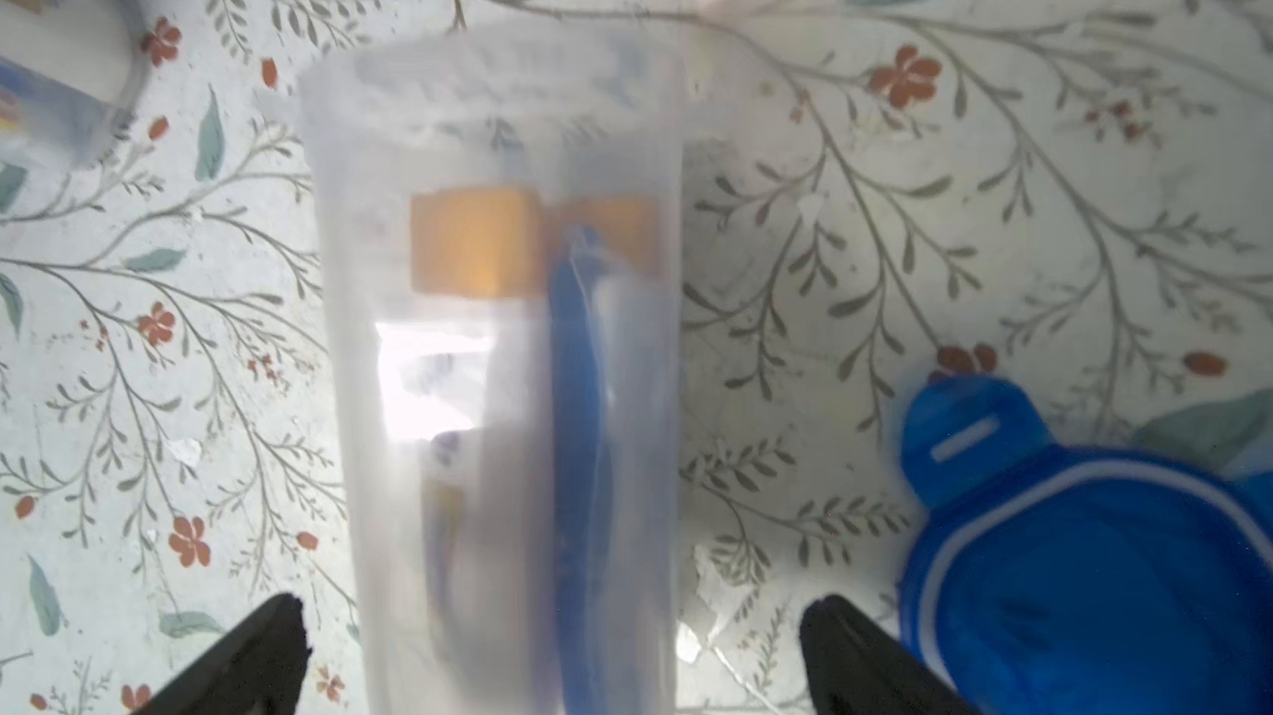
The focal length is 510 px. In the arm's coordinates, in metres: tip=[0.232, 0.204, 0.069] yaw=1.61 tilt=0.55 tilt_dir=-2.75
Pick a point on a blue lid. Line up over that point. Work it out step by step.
Blue lid: at (1107, 590)
Going straight down, the gripper lands at: (606, 522)
Error right in the image ~ 0.124 m
Error up in the image ~ -0.006 m
Image right, in the arm's axes = (cos(yaw), sin(yaw)) = (cos(1.61), sin(1.61)) = (-0.039, 0.999)
Image up, in the arm's axes = (-sin(yaw), cos(yaw)) = (-0.999, -0.039)
Move = error right * image right + error up * image up = 0.124 * (-0.039, 0.999) + (-0.006) * (-0.999, -0.039) = (0.001, 0.124) m
Target = tip + move = (0.232, 0.204) + (0.001, 0.124) = (0.233, 0.328) m
Distance to move = sqrt(0.001**2 + 0.124**2) = 0.124 m
Already lined up (within 0.02 m)? 0.124 >= 0.02, so no
